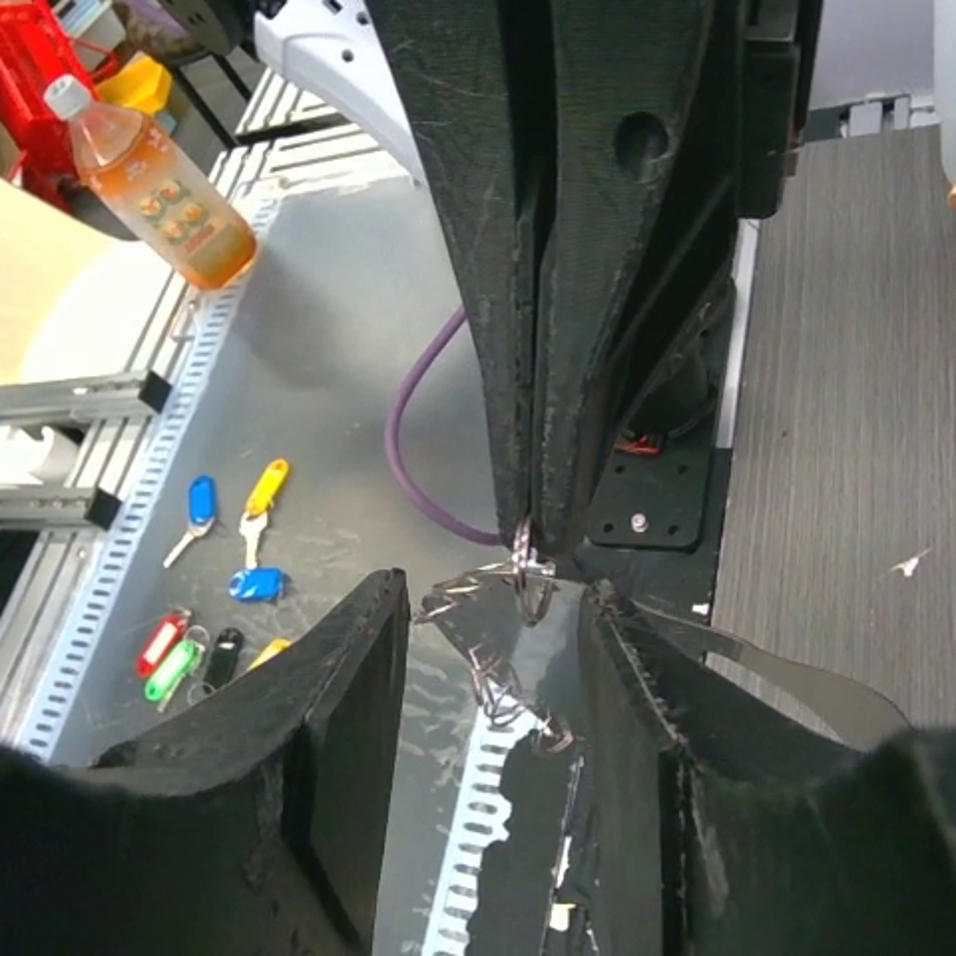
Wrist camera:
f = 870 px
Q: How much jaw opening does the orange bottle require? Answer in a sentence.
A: That'd be about 7.3 centimeters.
